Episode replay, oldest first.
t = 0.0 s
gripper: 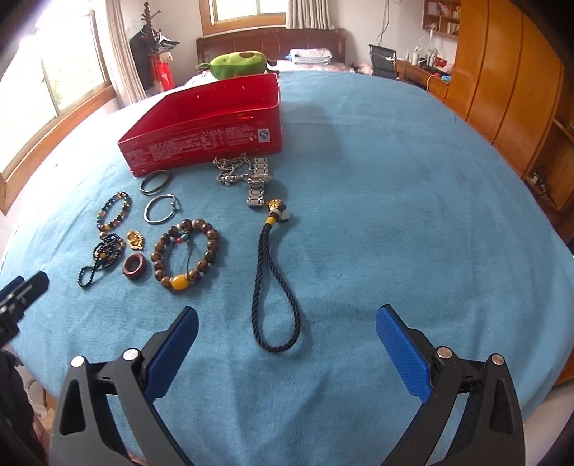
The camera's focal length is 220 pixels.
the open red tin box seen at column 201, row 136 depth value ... 24.8 cm
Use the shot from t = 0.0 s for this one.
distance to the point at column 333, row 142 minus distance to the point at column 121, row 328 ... 14.1 cm
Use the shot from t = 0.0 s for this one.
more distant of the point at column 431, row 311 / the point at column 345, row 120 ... the point at column 345, row 120
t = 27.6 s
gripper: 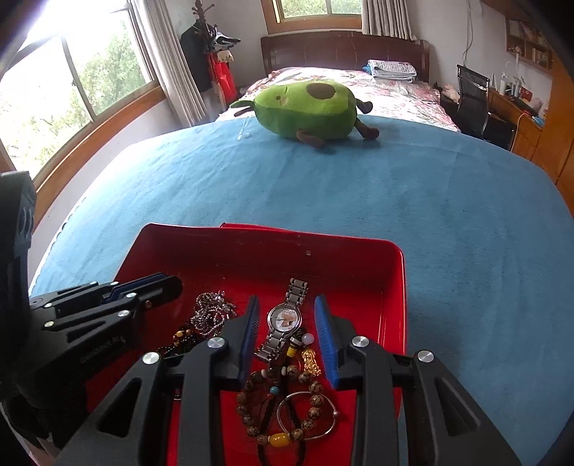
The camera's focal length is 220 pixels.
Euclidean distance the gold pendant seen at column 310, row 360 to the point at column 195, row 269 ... 16.2 cm
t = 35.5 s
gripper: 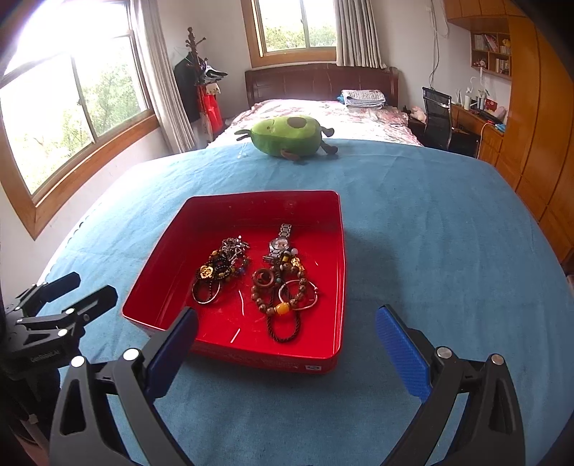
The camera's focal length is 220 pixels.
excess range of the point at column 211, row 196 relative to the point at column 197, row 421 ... 16.8 cm
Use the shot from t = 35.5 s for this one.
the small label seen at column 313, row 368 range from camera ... 18.4 cm
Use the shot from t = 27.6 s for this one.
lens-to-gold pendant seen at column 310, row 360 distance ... 16.4 cm
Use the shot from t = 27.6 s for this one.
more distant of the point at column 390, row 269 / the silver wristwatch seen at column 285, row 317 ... the silver wristwatch seen at column 285, row 317
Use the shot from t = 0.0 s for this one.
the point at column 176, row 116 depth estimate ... 39.8 cm
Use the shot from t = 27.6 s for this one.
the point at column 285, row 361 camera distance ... 16.6 cm
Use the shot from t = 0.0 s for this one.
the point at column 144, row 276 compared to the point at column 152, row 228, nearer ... the point at column 144, row 276
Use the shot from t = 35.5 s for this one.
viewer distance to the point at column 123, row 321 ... 26.5 cm
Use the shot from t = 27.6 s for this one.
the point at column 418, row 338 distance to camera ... 15.8 cm
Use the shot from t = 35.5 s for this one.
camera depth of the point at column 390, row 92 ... 189.4 cm
